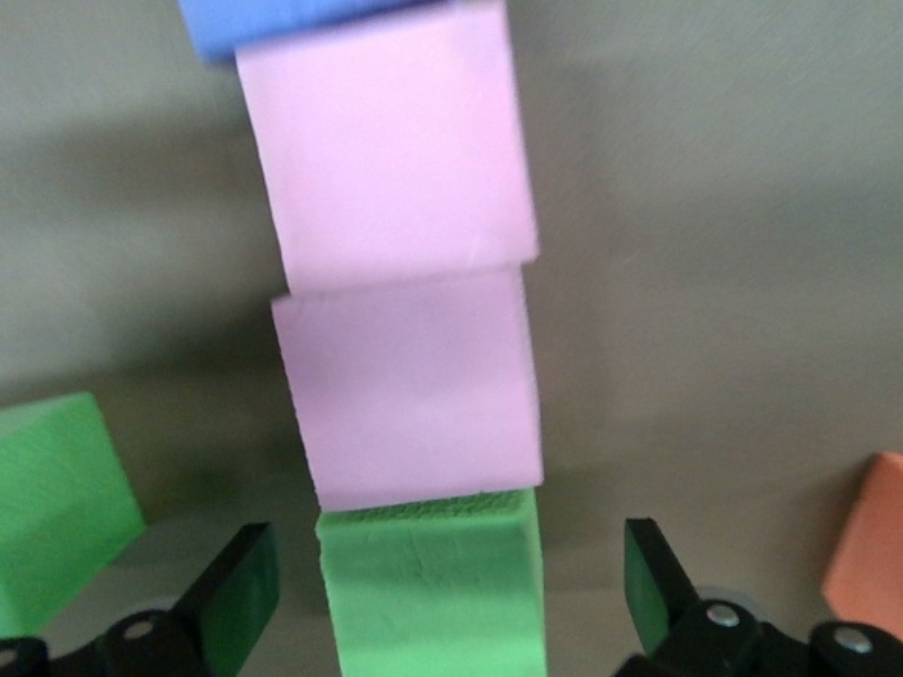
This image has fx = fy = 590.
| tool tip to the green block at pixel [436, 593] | 2 centimetres |
